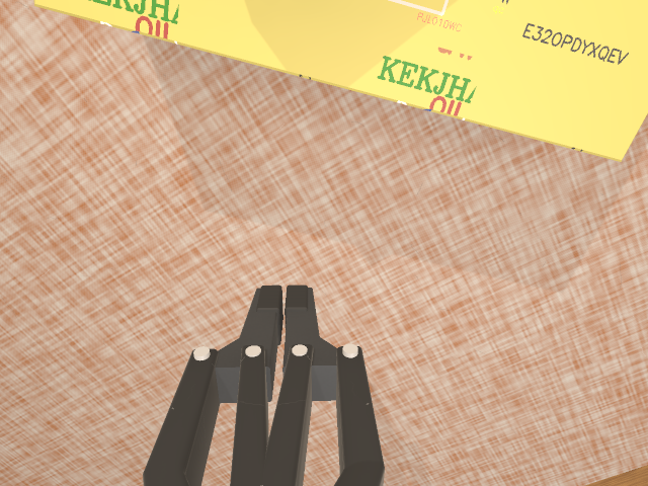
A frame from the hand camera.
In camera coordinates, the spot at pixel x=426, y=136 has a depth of 23.5 cm.
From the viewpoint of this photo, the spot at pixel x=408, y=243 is 26.3 cm away.
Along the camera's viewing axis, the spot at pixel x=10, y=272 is 27.5 cm out.
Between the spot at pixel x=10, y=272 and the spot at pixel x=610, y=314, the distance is 41.8 cm.
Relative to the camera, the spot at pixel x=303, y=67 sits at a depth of 14.3 cm.
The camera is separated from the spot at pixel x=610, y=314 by 28.4 cm.
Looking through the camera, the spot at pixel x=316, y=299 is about 28.1 cm away.
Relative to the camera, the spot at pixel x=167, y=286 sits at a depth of 27.8 cm.
